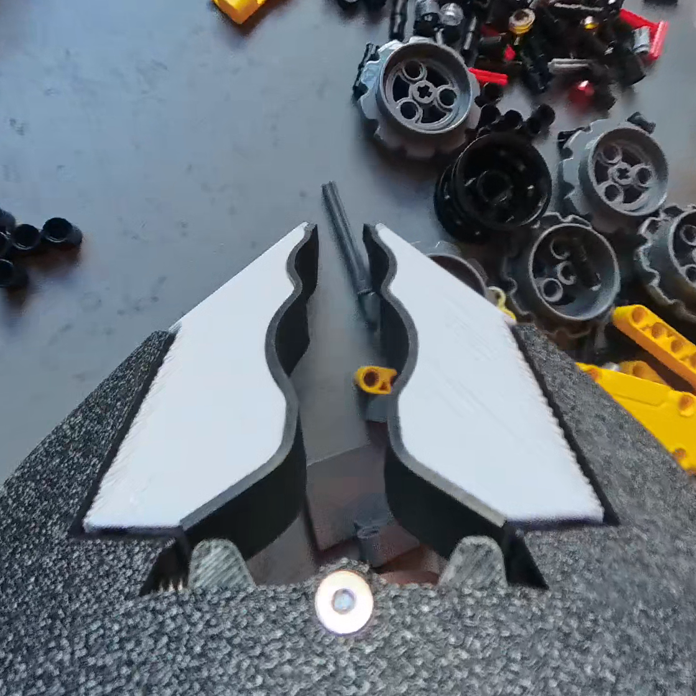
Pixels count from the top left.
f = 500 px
how far apart the thin dark grey axle seen at (344, 234) and the spot at pixel (436, 498)
Report lengths in inches. No need to be exact. -> 4 inches.
So how far away from us is the thin dark grey axle seen at (344, 234) in this picture? Report lengths in inches. No need to be exact. -> 6 inches.
The spot at pixel (556, 172) farther than the spot at pixel (265, 604) by? Report lengths in inches. No need to be exact. -> 4 inches.
Relative to the camera, is the spot at pixel (436, 498) farther off than the spot at pixel (62, 199)? Answer yes or no. -> No.
Tell me the distance from the viewpoint to the spot at pixel (75, 20). Report lengths in inches. No need to be exact. -> 6 inches.
Give me the range from the camera to the spot at pixel (285, 206). Report lengths in inches. No need to be exact. -> 6 inches.
For the log: distance between the spot at pixel (75, 20) and the spot at pixel (556, 172)? Report lengths in inches. No need to be exact. -> 6 inches.
is the spot at pixel (109, 147) closer than 10 inches to the camera
Answer yes or no. -> Yes.
